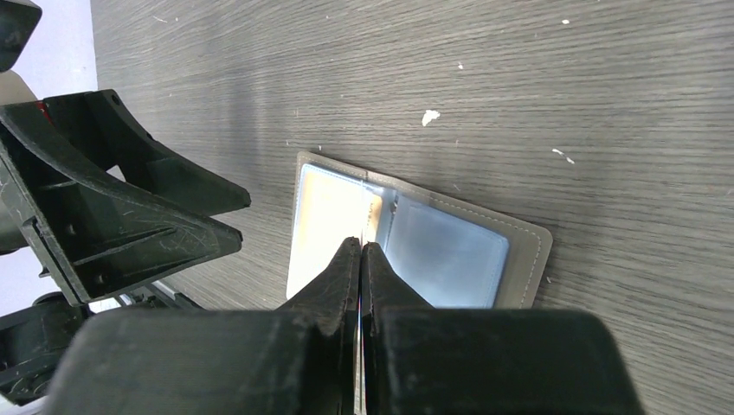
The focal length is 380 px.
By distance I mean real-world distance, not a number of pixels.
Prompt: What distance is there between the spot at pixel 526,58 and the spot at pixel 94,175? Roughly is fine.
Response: About 20 cm, straight-line.

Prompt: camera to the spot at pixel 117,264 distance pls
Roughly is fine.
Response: The camera is 20 cm from the spot at pixel 117,264.

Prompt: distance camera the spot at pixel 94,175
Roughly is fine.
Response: That's 18 cm.

